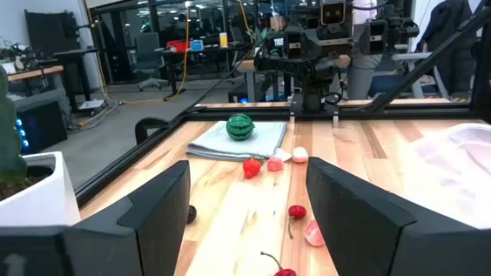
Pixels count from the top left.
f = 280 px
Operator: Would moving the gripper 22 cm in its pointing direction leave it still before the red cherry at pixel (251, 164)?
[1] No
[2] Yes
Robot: [2]
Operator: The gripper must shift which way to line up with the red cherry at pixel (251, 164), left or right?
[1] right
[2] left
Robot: [1]
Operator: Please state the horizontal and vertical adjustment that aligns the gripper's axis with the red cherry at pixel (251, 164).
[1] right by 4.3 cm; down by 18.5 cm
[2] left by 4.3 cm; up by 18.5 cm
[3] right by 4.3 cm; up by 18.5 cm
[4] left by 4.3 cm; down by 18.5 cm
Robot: [1]
